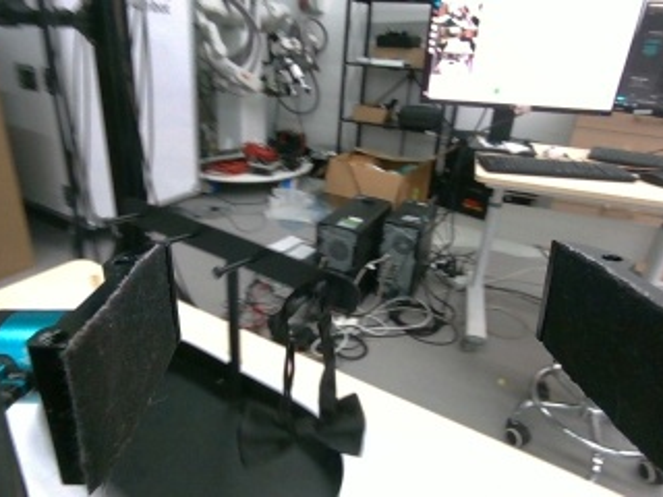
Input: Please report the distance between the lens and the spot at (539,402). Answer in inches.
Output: The z-distance from the camera to the spot at (539,402) is 55.1 in.
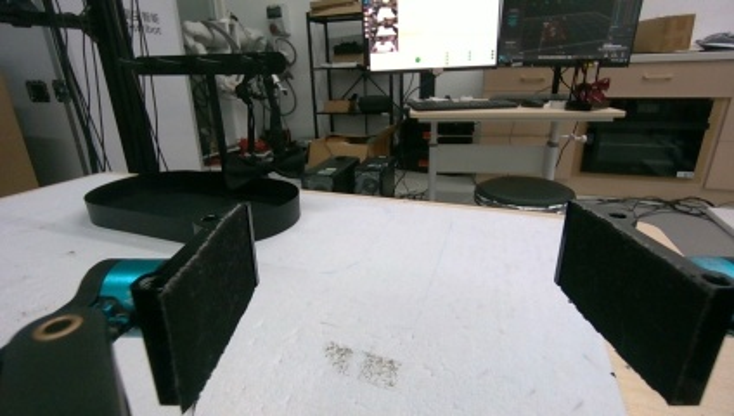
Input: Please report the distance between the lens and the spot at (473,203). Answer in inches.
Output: The z-distance from the camera to the spot at (473,203) is 96.0 in.
